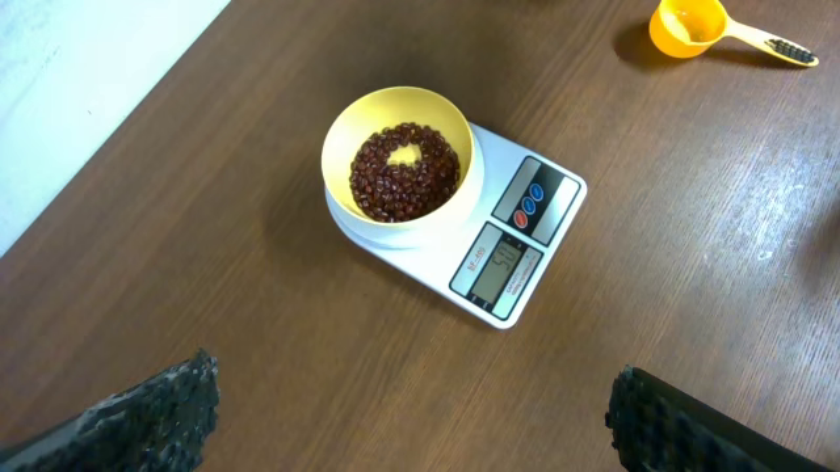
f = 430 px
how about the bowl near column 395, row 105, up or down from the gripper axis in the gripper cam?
up
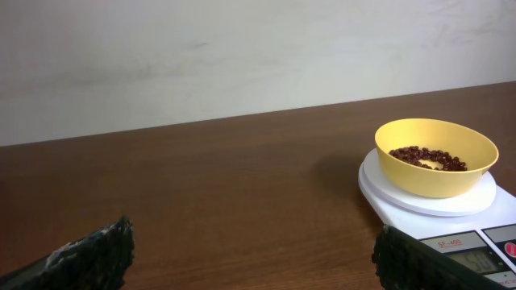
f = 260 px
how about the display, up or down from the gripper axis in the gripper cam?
down
